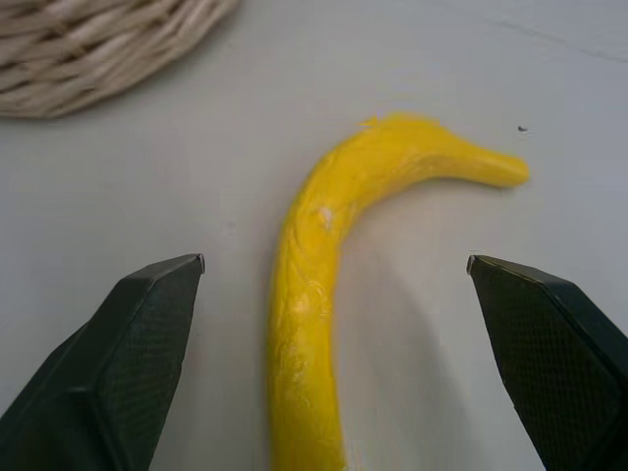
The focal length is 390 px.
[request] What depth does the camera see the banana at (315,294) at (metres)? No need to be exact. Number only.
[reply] 0.11
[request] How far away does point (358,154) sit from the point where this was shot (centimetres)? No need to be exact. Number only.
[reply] 13
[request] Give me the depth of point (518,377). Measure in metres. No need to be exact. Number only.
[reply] 0.08
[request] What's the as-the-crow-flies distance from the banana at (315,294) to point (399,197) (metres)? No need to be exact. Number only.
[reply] 0.06
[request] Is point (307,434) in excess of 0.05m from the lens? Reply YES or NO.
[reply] YES
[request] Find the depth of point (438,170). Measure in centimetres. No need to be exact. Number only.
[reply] 14
